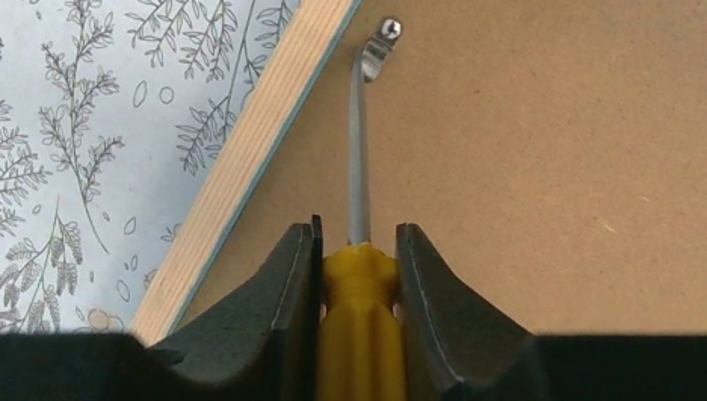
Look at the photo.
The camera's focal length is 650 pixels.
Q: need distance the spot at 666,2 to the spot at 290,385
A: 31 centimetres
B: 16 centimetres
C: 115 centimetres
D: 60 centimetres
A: B
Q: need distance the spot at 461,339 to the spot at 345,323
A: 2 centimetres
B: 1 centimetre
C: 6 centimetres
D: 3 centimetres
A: D
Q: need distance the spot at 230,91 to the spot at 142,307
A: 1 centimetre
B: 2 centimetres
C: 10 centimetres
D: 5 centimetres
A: C
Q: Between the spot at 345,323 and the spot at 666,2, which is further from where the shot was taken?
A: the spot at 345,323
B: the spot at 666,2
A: B
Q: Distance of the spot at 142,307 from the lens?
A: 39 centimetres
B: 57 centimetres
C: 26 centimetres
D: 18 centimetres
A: C
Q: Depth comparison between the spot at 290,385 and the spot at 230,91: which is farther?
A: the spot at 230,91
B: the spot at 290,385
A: A
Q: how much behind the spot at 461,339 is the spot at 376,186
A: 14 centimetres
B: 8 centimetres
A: A
